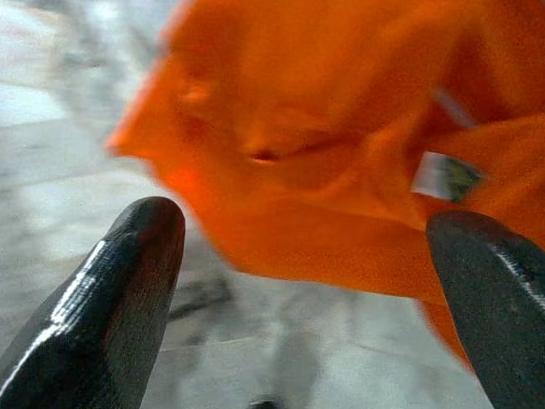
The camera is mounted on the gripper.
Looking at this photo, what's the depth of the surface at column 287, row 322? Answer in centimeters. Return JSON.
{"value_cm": 78.0}

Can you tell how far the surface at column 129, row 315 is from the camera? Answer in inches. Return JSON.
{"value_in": 2.5}

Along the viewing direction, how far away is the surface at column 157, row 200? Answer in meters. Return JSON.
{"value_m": 0.094}

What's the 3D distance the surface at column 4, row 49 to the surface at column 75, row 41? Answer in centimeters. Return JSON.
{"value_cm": 13.3}

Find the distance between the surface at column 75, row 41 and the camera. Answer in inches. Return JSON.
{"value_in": 32.4}

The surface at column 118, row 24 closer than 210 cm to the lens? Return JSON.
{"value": true}

